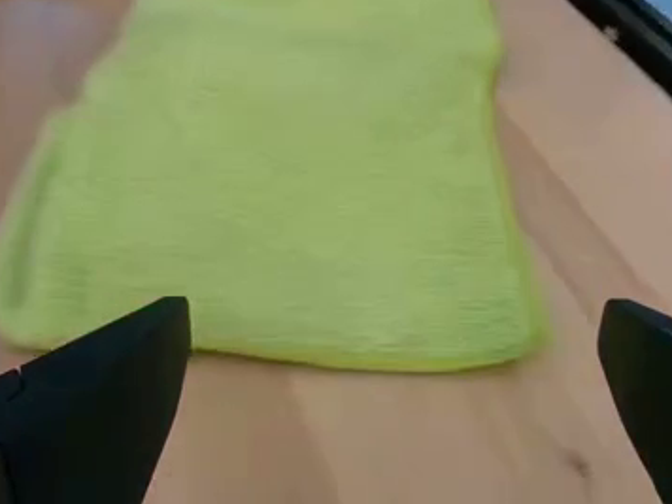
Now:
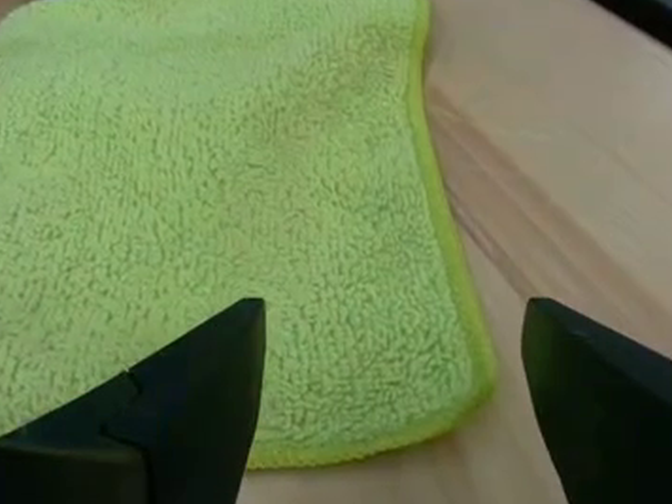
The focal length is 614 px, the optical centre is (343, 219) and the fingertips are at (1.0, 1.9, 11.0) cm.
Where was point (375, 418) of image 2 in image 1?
[462, 345]
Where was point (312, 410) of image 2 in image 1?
[418, 335]
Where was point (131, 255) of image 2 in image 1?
[286, 211]
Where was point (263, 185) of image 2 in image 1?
[379, 171]
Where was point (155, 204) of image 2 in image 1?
[301, 174]
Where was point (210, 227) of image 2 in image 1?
[342, 198]
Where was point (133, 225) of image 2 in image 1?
[286, 188]
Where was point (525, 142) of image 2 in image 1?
[568, 163]
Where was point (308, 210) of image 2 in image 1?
[412, 195]
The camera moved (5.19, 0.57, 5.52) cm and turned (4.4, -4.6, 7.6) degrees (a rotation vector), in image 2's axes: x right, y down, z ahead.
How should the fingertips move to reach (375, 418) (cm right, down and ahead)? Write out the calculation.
Same point in image 1: (462, 345)
Lens distortion: small
With the camera's turn undone = (462, 345) rotated by (-4.4, 4.6, -7.6) degrees = (536, 377)
Shift in x = 536 - 375 = 161 px
Pixels from centre = 536 - 343 = 193 px
Depth = (focal length × move right - pixels from centre × move ahead) / shift = (614 × 5.19 - 193 × 5.52) / 161 = (3186.66 - 1065.36) / 161 = 2121.3 / 161 = 13.2 cm
Right of the camera = (x - centre x) × depth / focal length = (375 - 343) × 13.2 / 614 = 0.7 cm
Down from the camera = (y - centre y) × depth / focal length = (418 - 219) × 13.2 / 614 = 4.3 cm
From the fingertips = (right, down, depth) - fingertips = (0.7, 4.3, 13.2) - (1.0, 1.9, 11.0) = (-0.3, 2.4, 2.2) cm
If I closed now, would that point be between the fingertips? no
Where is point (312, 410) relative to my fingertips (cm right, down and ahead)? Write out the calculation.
Same point in image 1: (418, 335)
Lens distortion: small
With the camera's turn undone = (418, 335) rotated by (-4.4, 4.6, -7.6) degrees = (489, 372)
Shift in x = 489 - 312 = 177 px
Pixels from centre = 489 - 343 = 146 px
Depth = (focal length × move right - pixels from centre × move ahead) / shift = (614 × 5.19 - 146 × 5.52) / 177 = (3186.66 - 805.92) / 177 = 2380.74 / 177 = 13.5 cm
Right of the camera = (x - centre x) × depth / focal length = (312 - 343) × 13.5 / 614 = -0.7 cm
Down from the camera = (y - centre y) × depth / focal length = (410 - 219) × 13.5 / 614 = 4.2 cm
From the fingertips = (right, down, depth) - fingertips = (-0.7, 4.2, 13.5) - (1.0, 1.9, 11.0) = (-1.7, 2.3, 2.5) cm
If I closed now, would that point be between the fingertips? no
